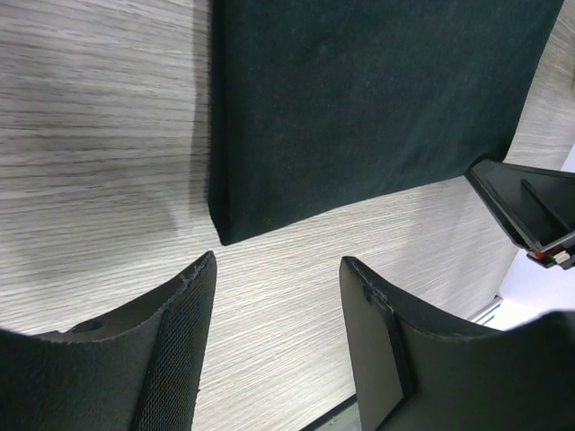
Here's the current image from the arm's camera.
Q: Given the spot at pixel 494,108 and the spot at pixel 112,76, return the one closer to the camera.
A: spot at pixel 112,76
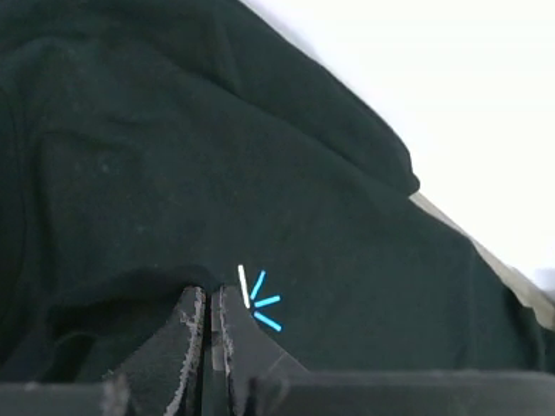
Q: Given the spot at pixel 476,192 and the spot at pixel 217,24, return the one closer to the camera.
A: spot at pixel 217,24
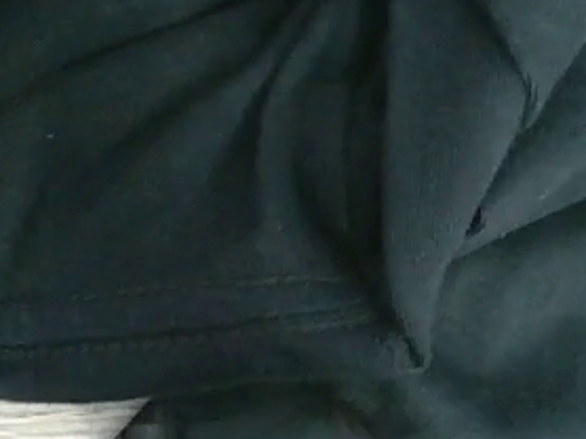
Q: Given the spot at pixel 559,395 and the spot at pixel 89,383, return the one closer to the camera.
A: spot at pixel 89,383
